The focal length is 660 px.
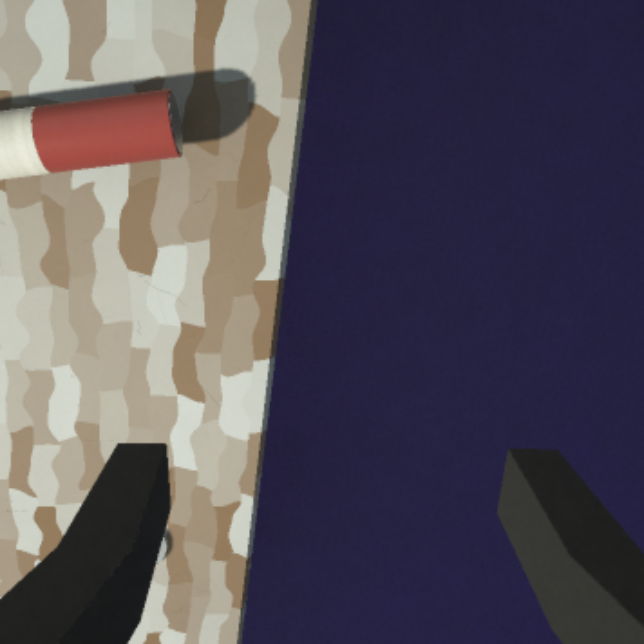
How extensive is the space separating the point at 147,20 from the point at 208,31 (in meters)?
0.02

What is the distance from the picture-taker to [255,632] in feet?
3.86

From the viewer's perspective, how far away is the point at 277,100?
20.0cm

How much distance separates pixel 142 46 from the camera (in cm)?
19.2

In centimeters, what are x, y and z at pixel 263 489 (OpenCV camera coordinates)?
(-9.6, 27.2, 105.5)

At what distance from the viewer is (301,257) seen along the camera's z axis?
2.988ft

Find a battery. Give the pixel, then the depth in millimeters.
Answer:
(62, 136), 182 millimeters

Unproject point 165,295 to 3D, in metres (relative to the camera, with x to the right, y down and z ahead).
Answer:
(-0.053, -0.009, 0.220)

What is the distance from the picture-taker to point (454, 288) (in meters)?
0.94

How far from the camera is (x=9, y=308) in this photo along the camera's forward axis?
21.8 centimetres

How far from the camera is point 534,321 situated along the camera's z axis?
968mm

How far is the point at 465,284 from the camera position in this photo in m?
0.94
